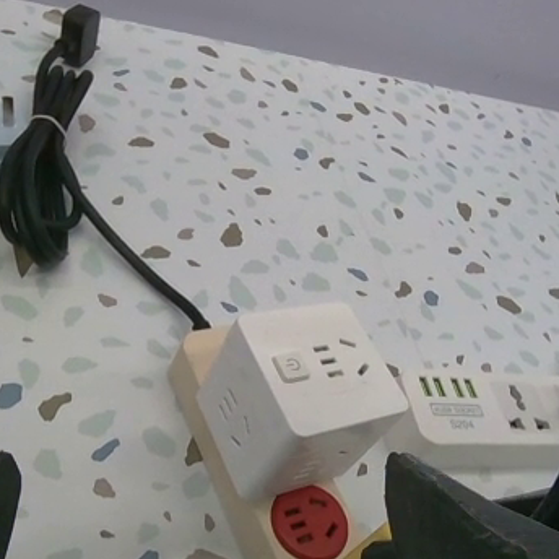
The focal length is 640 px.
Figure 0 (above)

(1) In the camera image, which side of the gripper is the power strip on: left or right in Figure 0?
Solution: right
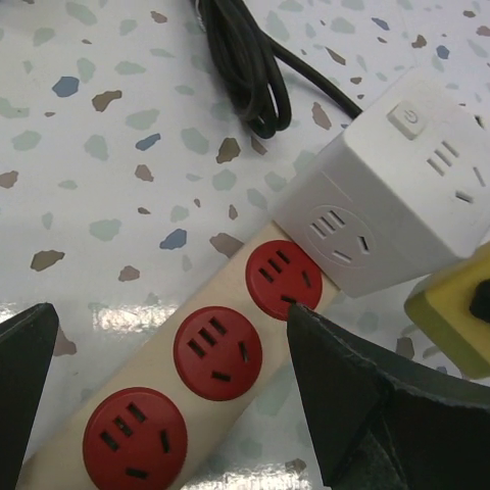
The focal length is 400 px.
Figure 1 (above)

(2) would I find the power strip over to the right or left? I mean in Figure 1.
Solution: left
